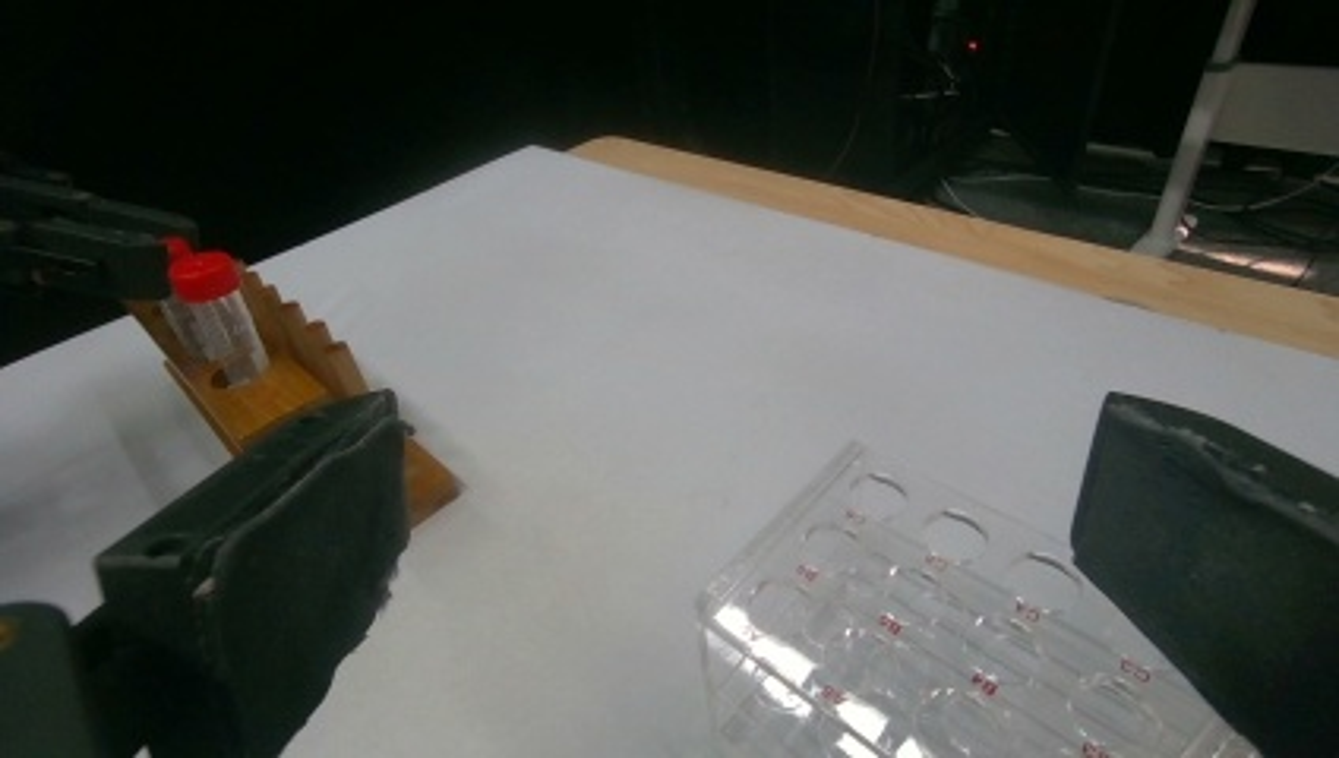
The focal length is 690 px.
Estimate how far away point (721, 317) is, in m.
0.417
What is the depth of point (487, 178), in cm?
64.6
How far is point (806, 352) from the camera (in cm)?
38.0
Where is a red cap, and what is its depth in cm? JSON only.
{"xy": [203, 276], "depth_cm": 24.8}
